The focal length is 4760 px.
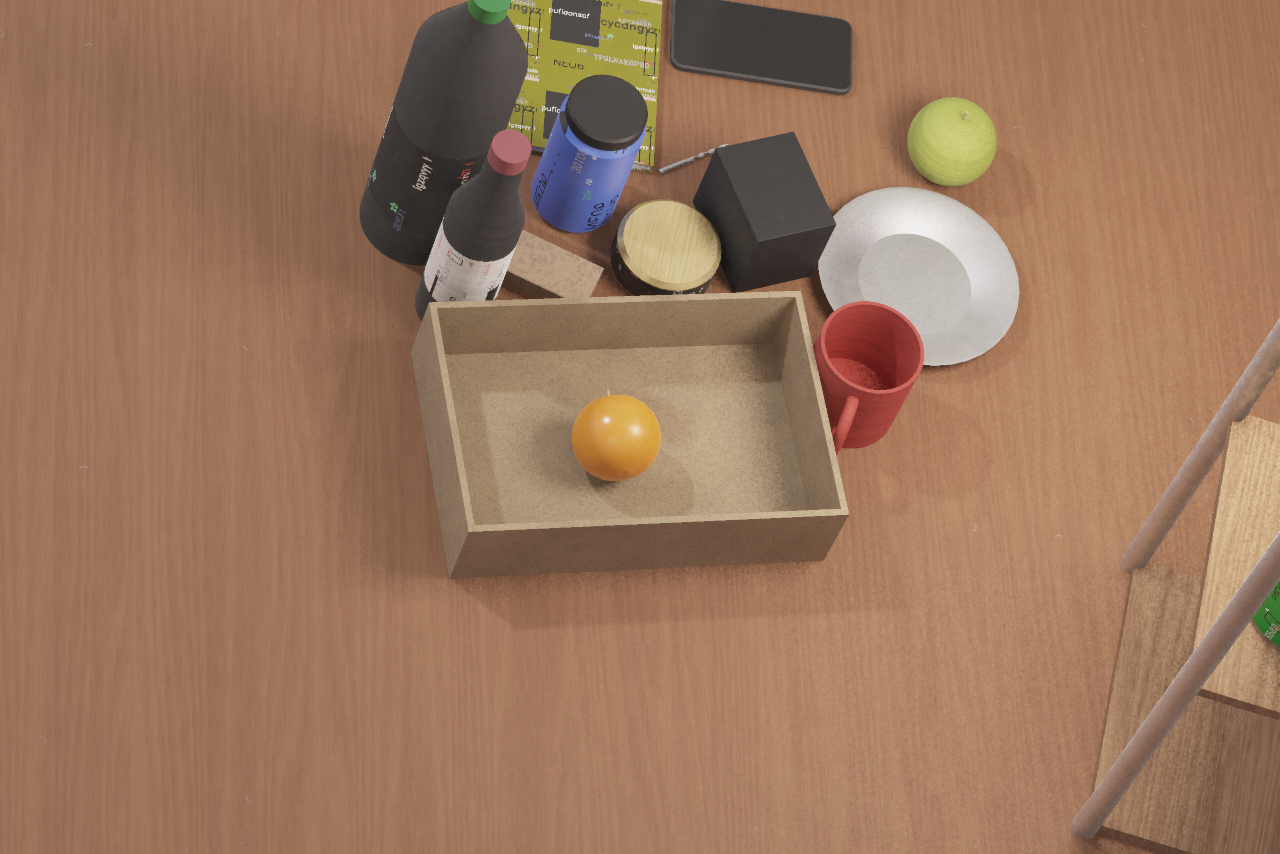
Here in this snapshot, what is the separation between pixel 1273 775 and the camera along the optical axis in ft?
12.088

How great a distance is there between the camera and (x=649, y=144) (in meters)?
3.848

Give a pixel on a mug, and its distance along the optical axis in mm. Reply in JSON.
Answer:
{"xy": [866, 370], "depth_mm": 3794}

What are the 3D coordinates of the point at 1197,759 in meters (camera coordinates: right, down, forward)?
(0.431, 0.257, 3.676)

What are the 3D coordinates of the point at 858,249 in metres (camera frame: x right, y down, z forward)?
(0.177, -0.144, 3.847)

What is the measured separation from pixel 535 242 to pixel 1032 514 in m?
0.448

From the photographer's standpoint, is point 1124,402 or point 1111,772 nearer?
point 1111,772

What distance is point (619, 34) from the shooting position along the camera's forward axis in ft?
12.781

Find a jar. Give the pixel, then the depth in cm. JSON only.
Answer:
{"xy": [589, 153], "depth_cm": 370.0}

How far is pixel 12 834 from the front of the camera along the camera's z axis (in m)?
3.431

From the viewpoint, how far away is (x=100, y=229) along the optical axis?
145.74 inches

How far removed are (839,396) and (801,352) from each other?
48mm

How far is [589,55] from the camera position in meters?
3.878

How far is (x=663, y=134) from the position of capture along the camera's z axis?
3869mm

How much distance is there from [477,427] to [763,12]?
0.486 m

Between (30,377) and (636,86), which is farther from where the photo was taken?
(636,86)

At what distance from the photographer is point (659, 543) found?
3.626 metres

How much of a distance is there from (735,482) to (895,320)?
0.589 ft
